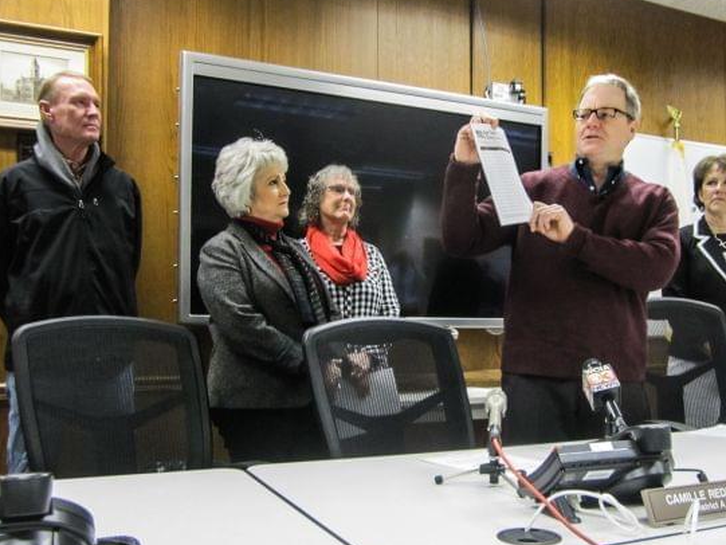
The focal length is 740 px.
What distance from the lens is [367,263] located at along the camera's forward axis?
2.65 m

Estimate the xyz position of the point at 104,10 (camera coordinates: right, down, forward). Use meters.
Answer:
(-0.92, -0.94, 2.64)

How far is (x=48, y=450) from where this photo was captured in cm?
136

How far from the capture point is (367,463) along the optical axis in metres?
1.33

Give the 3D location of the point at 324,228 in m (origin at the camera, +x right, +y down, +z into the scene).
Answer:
(-0.15, -0.16, 2.79)

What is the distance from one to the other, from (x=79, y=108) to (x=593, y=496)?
2004 millimetres

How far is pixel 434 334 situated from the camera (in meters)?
1.67

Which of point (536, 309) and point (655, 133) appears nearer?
point (536, 309)

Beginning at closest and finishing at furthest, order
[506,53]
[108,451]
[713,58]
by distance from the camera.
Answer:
1. [108,451]
2. [506,53]
3. [713,58]

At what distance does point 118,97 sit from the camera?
279 cm

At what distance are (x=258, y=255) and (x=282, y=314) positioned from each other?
0.19m

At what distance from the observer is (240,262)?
2070 millimetres

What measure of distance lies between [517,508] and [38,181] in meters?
1.84

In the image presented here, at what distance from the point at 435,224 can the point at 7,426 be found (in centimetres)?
184

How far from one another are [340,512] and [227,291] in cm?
111

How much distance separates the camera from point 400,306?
3.17 meters

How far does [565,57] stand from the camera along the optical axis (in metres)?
3.84

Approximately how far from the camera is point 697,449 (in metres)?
1.49

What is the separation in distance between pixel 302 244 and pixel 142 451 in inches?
48.9

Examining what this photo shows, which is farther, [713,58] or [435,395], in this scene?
[713,58]

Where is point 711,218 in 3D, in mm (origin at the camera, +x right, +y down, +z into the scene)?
(1454, -226, 3047)

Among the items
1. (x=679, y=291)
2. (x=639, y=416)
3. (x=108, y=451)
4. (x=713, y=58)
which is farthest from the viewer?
(x=713, y=58)

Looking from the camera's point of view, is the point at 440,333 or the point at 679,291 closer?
the point at 440,333
